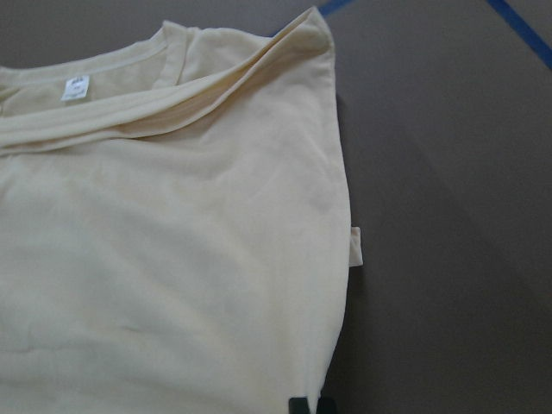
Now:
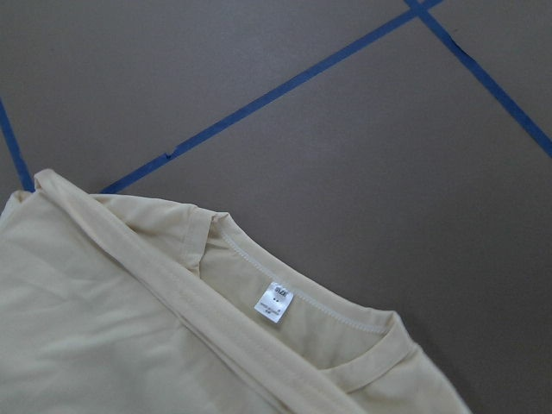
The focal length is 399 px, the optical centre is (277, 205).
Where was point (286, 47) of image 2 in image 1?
out of view
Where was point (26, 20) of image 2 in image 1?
out of view
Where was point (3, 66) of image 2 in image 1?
out of view
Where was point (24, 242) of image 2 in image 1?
out of view
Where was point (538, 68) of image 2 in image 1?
out of view
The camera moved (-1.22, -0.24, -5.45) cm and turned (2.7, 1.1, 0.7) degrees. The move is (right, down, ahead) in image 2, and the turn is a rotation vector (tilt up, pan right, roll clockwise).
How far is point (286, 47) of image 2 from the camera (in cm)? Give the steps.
Match in image 1: out of view, so can't triangulate
Depth by eye ≈ 37.8 cm
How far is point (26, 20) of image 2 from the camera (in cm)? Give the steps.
Match in image 1: out of view, so can't triangulate
Depth by eye ≈ 44.1 cm
